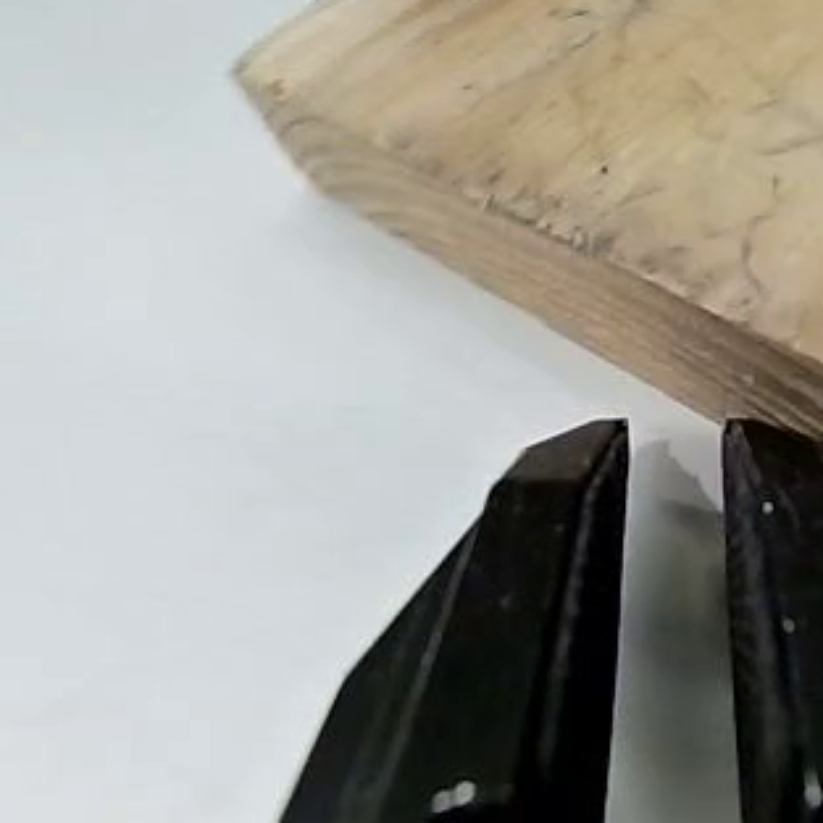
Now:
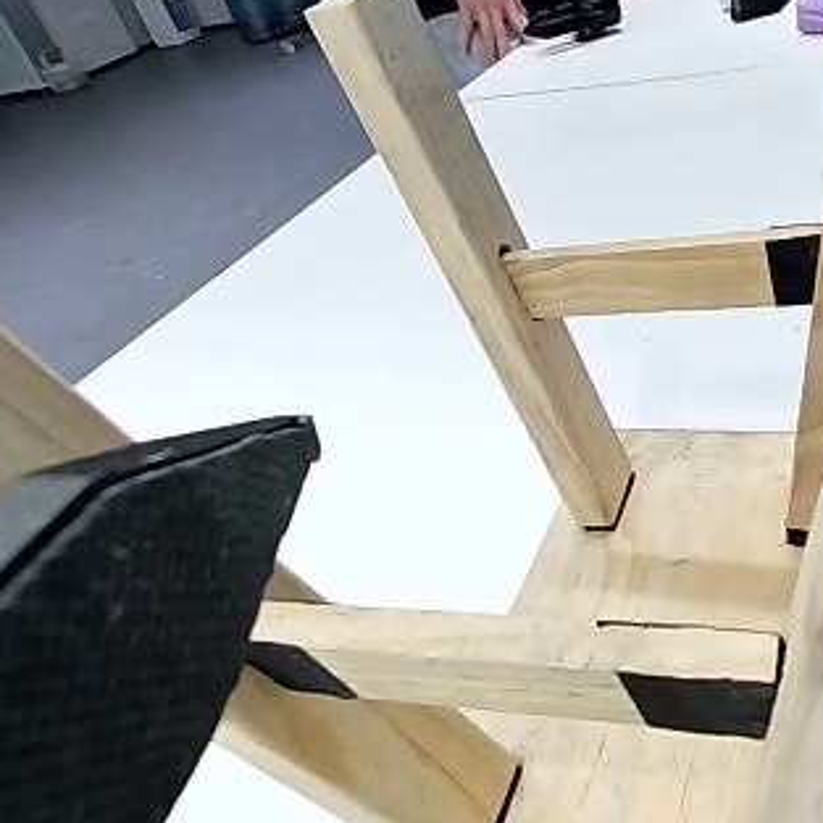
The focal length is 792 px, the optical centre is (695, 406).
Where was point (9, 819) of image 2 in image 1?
on the gripper
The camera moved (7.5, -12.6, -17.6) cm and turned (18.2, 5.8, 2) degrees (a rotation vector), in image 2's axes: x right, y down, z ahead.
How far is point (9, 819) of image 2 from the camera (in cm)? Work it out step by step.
In image 1: it moves with the camera, so can't triangulate
Estimated depth: about 5.3 cm
